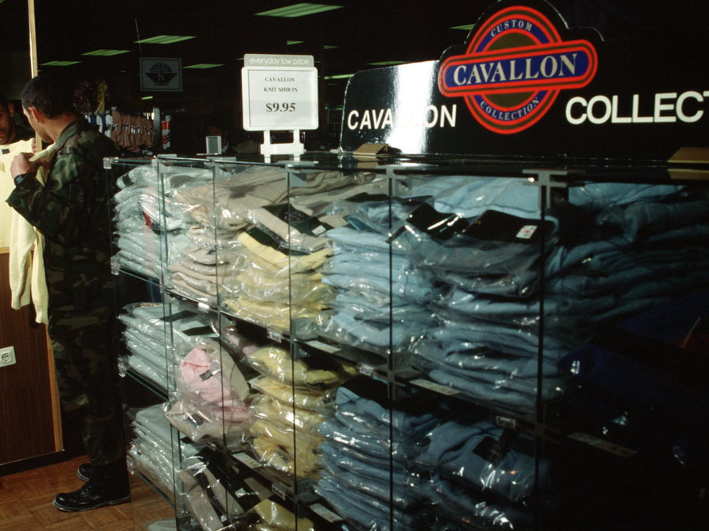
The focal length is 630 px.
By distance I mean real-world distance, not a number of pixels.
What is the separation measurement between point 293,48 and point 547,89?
11612 millimetres

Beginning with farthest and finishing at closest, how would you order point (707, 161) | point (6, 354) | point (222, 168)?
point (6, 354)
point (222, 168)
point (707, 161)

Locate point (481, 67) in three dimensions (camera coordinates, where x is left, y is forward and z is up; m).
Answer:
(-0.32, 1.57, 0.50)

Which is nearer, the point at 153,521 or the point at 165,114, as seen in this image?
the point at 153,521

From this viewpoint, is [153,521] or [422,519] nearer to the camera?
[422,519]

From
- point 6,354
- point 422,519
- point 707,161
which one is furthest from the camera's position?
point 6,354

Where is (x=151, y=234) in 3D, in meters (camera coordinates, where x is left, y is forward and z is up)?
(0.82, 2.55, 0.13)

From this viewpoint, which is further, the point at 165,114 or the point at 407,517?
the point at 165,114

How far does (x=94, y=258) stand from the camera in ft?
10.1

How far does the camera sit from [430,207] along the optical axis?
134cm

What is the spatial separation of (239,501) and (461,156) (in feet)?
4.34

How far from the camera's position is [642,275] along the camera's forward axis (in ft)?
3.47

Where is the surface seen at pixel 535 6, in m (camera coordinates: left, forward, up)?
(-0.41, 1.41, 0.59)

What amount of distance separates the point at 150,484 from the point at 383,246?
1.87 meters

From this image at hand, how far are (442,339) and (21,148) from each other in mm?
3427

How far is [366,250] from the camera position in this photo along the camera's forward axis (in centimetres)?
153

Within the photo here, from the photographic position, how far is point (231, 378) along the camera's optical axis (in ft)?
6.87

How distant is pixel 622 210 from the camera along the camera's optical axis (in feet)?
3.53

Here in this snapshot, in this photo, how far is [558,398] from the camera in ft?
3.46

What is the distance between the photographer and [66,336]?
3070mm

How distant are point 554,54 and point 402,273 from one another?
61 centimetres

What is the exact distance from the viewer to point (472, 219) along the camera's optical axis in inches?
49.0

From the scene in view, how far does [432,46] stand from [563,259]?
35.0 ft
